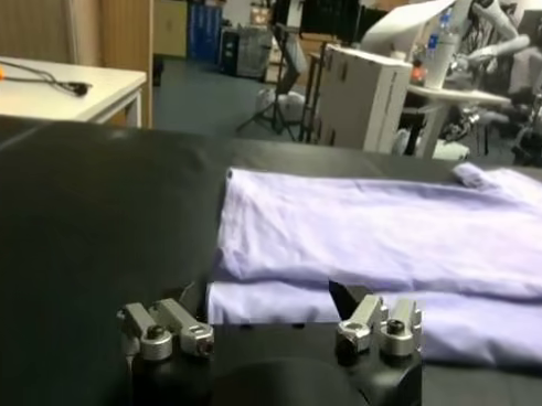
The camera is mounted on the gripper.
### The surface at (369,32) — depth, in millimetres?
2721 mm

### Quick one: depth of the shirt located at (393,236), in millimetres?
376 mm

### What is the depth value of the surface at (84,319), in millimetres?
230 mm

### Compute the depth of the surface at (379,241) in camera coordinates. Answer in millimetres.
365 mm

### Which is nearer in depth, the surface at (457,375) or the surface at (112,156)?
the surface at (457,375)

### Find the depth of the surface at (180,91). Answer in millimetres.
4566 mm

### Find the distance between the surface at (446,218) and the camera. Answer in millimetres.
427 mm

